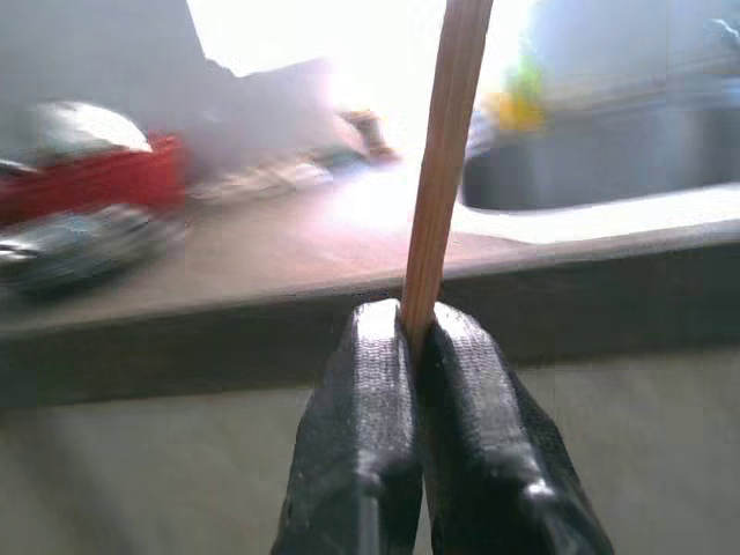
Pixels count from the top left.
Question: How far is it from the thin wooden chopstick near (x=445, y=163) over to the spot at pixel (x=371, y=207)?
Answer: 44.3 centimeters

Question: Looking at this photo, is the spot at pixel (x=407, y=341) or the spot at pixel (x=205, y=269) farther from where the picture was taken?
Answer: the spot at pixel (x=205, y=269)

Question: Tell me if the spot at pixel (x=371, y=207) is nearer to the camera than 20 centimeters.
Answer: no

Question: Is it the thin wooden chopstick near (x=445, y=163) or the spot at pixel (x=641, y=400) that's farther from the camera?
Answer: the spot at pixel (x=641, y=400)

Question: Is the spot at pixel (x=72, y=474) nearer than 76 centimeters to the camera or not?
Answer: yes

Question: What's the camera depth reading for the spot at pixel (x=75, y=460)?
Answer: 46.8 centimeters

